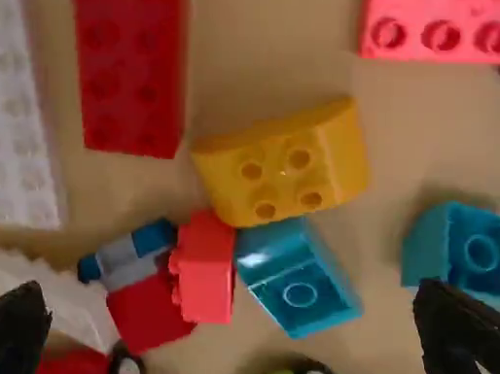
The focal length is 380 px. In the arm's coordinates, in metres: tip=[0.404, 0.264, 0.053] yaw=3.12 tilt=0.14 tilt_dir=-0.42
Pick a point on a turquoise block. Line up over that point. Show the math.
Turquoise block: at (285, 241)
Where the gripper would land: (248, 203)
Offset right in the picture: about 0.014 m
Offset up in the picture: about -0.017 m
Picture right, in the arm's axes = (cos(yaw), sin(yaw)) = (cos(3.12), sin(3.12)) = (-1.000, 0.022)
Picture up, in the arm's axes = (-sin(yaw), cos(yaw)) = (-0.022, -1.000)
Move = offset right * picture right + offset up * picture up = 0.014 * (-1.000, 0.022) + (-0.017) * (-0.022, -1.000) = (-0.014, 0.017) m
Goal = tip + move = (0.404, 0.264) + (-0.014, 0.017) = (0.390, 0.281) m
Length of the move = sqrt((-0.014)^2 + 0.017^2) = 0.022 m
Lined up before moving (within 0.02 m)? 0.022 >= 0.02, so no
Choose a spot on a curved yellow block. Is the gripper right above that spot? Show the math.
Curved yellow block: at (290, 164)
Where the gripper would land: (248, 203)
Offset right in the picture: about 0.015 m
Offset up in the picture: about 0.015 m
Picture right, in the arm's axes = (cos(yaw), sin(yaw)) = (cos(3.12), sin(3.12)) = (-1.000, 0.022)
Picture up, in the arm's axes = (-sin(yaw), cos(yaw)) = (-0.022, -1.000)
Move = offset right * picture right + offset up * picture up = 0.015 * (-1.000, 0.022) + 0.015 * (-0.022, -1.000) = (-0.015, -0.015) m
Goal = tip + move = (0.404, 0.264) + (-0.015, -0.015) = (0.389, 0.249) m
Length of the move = sqrt((-0.015)^2 + (-0.015)^2) = 0.021 m
Lined up (within 0.02 m)? 0.021 >= 0.02, so no
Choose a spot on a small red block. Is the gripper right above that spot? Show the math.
Small red block: at (204, 277)
Where the gripper would land: (248, 203)
Offset right in the picture: about -0.015 m
Offset up in the picture: about -0.027 m
Picture right, in the arm's axes = (cos(yaw), sin(yaw)) = (cos(3.12), sin(3.12)) = (-1.000, 0.022)
Picture up, in the arm's axes = (-sin(yaw), cos(yaw)) = (-0.022, -1.000)
Move = offset right * picture right + offset up * picture up = -0.015 * (-1.000, 0.022) + (-0.027) * (-0.022, -1.000) = (0.016, 0.027) m
Goal = tip + move = (0.404, 0.264) + (0.016, 0.027) = (0.420, 0.291) m
Length of the move = sqrt(0.016^2 + 0.027^2) = 0.031 m
Lined up (within 0.02 m)? 0.031 >= 0.02, so no
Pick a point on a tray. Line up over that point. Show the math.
Tray: at (270, 5)
Where the gripper would land: (248, 203)
Offset right in the picture: about 0.006 m
Offset up in the picture: about 0.067 m
Picture right, in the arm's axes = (cos(yaw), sin(yaw)) = (cos(3.12), sin(3.12)) = (-1.000, 0.022)
Picture up, in the arm's axes = (-sin(yaw), cos(yaw)) = (-0.022, -1.000)
Move = offset right * picture right + offset up * picture up = 0.006 * (-1.000, 0.022) + 0.067 * (-0.022, -1.000) = (-0.007, -0.067) m
Goal = tip + move = (0.404, 0.264) + (-0.007, -0.067) = (0.397, 0.197) m
Length of the move = sqrt((-0.007)^2 + (-0.067)^2) = 0.067 m
Lined up before moving (within 0.02 m)? 0.067 >= 0.02, so no
